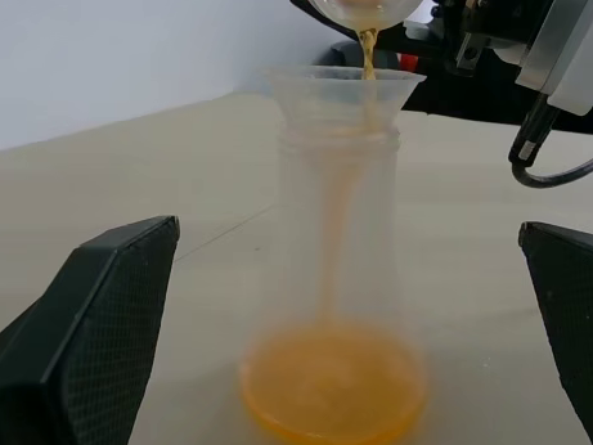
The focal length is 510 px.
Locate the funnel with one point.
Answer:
[345,90]

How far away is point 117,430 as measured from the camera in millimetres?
73

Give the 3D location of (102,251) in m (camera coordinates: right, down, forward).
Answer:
(-0.028, 0.004, 0.075)

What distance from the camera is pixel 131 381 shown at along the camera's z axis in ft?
0.253

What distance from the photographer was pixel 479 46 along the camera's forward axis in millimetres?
192

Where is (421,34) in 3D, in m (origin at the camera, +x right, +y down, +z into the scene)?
(0.055, -0.083, 0.217)

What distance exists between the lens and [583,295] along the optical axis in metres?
0.079

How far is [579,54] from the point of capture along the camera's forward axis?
0.571ft

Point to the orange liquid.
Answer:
(332, 403)

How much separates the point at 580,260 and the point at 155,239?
7.1 cm

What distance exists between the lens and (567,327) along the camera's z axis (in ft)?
0.273

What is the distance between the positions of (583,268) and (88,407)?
0.244 feet

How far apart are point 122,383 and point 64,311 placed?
16 mm

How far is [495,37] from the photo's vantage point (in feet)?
0.610

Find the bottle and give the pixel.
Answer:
[337,281]

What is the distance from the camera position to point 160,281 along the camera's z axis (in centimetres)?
9.1
